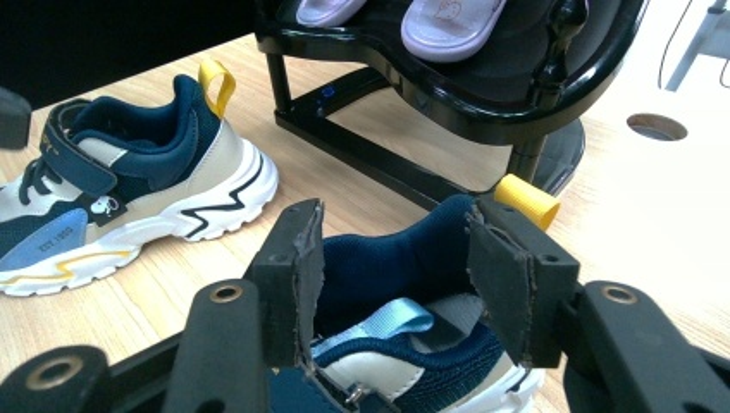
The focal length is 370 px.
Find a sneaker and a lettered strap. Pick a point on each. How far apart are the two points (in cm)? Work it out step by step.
Sneaker: pixel (145, 174), depth ≈ 22.9 cm
Lettered strap: pixel (214, 69), depth ≈ 23.4 cm
Offset in the image plane ≈ 7.8 cm
Depth offset = 23.4 - 22.9 = 0.5 cm
Total distance = sqrt(offset in the image plane^2 + depth offset^2) = sqrt(7.8^2 + 0.5^2) = 7.8 cm
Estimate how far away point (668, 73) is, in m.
1.408
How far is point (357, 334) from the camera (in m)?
0.168
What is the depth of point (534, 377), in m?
0.173
